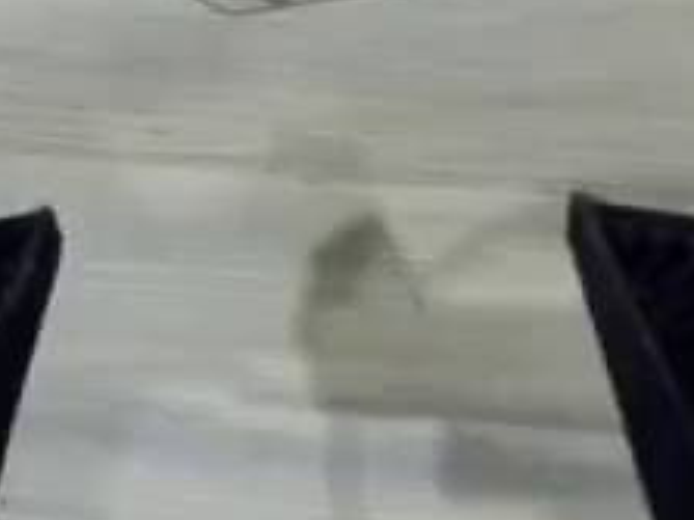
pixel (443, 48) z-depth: 44.9 centimetres
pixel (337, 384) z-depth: 45.5 centimetres
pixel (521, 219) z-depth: 44.8 centimetres
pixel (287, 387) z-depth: 45.7 centimetres
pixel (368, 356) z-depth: 45.4 centimetres
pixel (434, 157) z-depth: 45.0 centimetres
